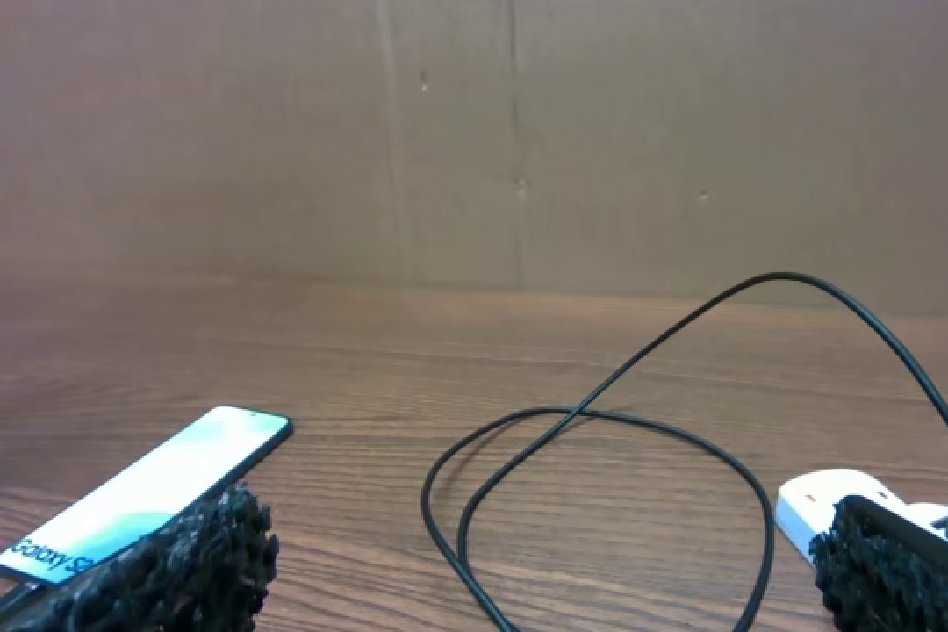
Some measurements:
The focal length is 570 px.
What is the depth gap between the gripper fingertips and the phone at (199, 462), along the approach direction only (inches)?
9.2 inches
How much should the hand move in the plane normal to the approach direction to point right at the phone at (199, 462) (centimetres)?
left by 24.3 centimetres, down by 18.0 centimetres
